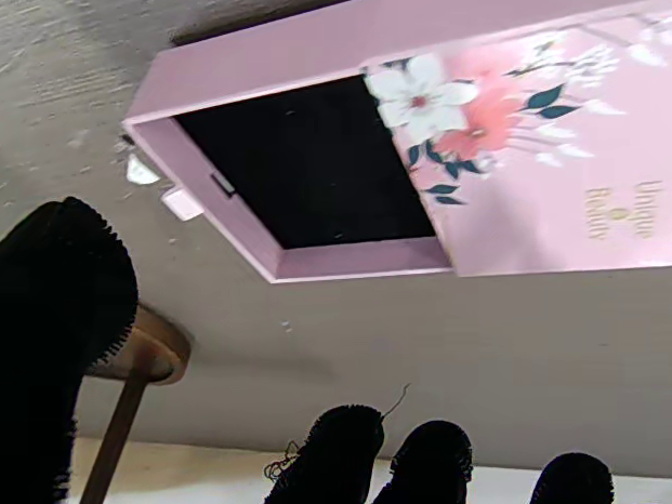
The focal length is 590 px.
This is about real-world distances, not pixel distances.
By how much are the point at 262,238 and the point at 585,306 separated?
0.14 m

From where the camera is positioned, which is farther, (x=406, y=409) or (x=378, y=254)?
(x=406, y=409)

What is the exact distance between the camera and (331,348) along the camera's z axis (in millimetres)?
348

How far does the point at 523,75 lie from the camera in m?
0.12

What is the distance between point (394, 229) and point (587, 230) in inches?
2.70

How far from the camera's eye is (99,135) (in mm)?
218

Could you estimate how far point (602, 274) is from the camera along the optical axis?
0.754ft

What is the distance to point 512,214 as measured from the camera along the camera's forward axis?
6.34 inches

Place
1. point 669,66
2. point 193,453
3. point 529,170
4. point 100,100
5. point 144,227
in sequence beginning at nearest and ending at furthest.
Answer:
1. point 669,66
2. point 529,170
3. point 100,100
4. point 144,227
5. point 193,453

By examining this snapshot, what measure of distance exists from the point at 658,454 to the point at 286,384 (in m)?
0.27

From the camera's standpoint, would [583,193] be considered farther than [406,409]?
No

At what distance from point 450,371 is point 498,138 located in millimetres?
228

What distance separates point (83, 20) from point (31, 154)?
0.276ft

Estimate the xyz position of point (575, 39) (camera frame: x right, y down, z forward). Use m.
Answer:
(0.046, -0.041, 0.112)

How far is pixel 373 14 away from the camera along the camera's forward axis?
0.14 meters

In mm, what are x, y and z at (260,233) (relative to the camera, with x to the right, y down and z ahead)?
(-28, -7, 222)

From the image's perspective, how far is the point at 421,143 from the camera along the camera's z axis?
145 millimetres

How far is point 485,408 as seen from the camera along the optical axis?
38.7 centimetres

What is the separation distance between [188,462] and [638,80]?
0.57m

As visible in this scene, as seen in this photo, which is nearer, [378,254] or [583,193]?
[583,193]

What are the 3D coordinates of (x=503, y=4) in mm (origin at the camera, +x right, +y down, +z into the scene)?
(34, -50, 118)

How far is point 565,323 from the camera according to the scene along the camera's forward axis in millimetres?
271

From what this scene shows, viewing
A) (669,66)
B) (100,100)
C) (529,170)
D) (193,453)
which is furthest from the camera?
(193,453)
